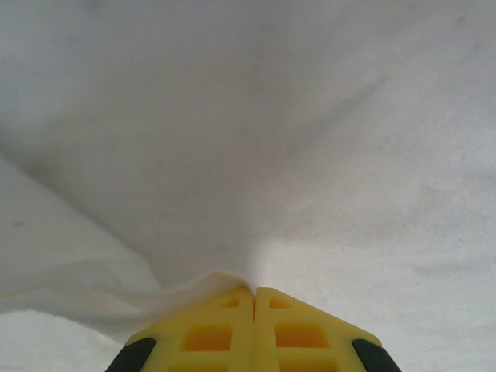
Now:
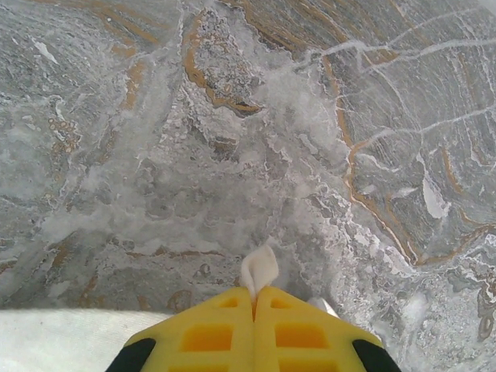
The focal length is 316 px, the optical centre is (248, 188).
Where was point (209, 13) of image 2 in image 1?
out of view
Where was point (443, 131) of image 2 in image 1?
out of view
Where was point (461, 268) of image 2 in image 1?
out of view
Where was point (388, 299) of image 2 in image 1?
out of view
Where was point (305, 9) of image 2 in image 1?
out of view
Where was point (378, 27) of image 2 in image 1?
out of view
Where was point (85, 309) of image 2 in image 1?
out of view
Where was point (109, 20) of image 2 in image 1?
out of view
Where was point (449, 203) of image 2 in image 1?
out of view
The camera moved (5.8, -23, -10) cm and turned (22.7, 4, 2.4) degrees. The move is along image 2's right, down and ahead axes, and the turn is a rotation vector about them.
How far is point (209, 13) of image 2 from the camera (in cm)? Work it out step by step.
Match in image 1: out of view, so can't triangulate
Estimated depth ≈ 14.7 cm
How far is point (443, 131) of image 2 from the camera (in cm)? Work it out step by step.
Match in image 1: out of view, so can't triangulate
Estimated depth ≈ 17.6 cm
